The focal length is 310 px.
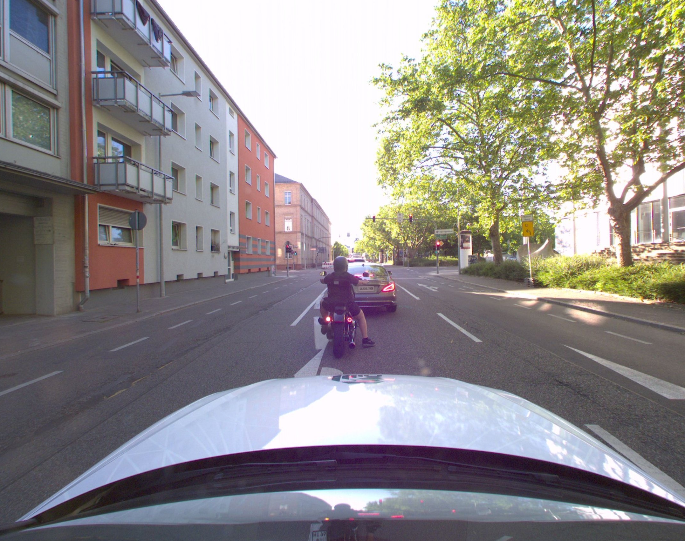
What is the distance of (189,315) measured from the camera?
31.5ft

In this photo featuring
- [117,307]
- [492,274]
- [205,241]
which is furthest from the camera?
[492,274]

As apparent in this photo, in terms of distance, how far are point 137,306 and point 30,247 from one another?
3245mm

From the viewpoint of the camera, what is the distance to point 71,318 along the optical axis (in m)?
8.95

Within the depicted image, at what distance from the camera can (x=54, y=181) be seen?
8123 millimetres

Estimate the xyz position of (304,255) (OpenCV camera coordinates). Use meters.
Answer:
(-6.31, -2.60, 51.98)

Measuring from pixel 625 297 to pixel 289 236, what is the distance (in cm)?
4320

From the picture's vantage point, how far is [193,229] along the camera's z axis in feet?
53.2

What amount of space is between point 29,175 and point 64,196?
2117 millimetres

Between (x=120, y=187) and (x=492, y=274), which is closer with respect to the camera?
(x=120, y=187)

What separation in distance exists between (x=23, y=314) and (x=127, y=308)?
249cm

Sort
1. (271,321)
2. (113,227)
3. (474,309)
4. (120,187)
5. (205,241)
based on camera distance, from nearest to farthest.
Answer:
(271,321)
(474,309)
(120,187)
(113,227)
(205,241)

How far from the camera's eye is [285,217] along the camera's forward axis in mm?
48899

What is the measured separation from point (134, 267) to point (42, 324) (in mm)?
4074

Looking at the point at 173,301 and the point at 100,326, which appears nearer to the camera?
the point at 100,326

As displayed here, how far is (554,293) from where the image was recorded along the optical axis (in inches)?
464

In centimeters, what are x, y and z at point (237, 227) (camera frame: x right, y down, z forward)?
(-749, -310, 2234)

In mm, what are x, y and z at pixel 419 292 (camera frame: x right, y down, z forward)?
(3459, 954, 13713)

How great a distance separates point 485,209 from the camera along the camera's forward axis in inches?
728

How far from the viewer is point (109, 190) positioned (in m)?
10.2

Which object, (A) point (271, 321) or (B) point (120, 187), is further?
(B) point (120, 187)

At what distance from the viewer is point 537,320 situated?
7.40 meters

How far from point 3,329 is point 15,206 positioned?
11.1ft
